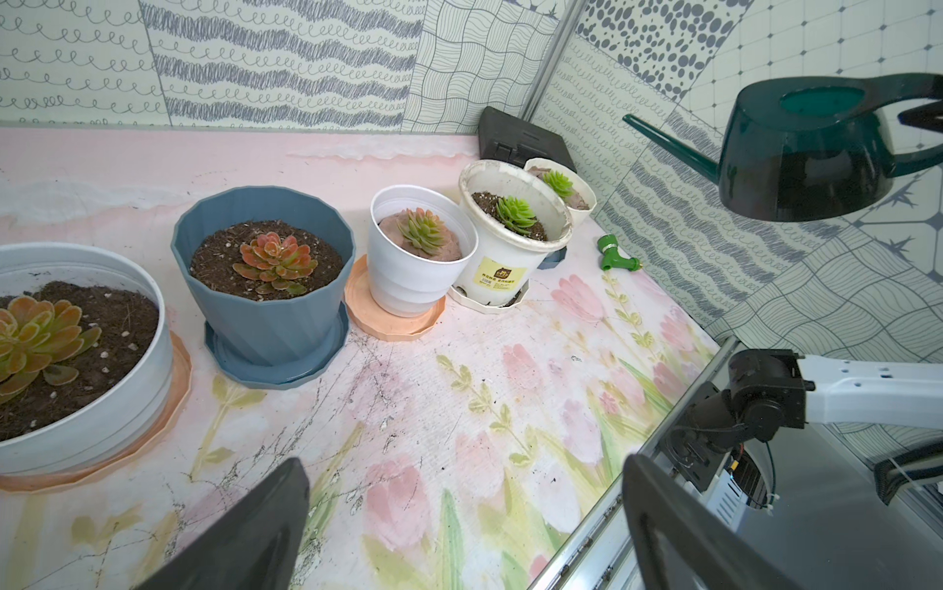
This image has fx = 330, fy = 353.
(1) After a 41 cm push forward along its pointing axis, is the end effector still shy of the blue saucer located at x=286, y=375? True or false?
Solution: False
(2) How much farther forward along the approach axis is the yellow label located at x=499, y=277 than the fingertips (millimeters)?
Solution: Approx. 345 mm.
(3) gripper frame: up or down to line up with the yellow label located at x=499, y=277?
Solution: It's down in the gripper's frame.
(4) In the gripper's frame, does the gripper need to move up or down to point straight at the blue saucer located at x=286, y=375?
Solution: It's down.
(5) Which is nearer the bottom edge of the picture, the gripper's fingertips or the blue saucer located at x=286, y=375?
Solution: The gripper's fingertips are closer to the bottom edge than the blue saucer located at x=286, y=375.
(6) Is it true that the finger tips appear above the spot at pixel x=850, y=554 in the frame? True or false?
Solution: True.
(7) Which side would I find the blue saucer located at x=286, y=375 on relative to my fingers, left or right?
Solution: For the blue saucer located at x=286, y=375, it's left.
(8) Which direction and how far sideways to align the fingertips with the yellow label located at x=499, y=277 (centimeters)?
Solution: 5 cm right, more or less.
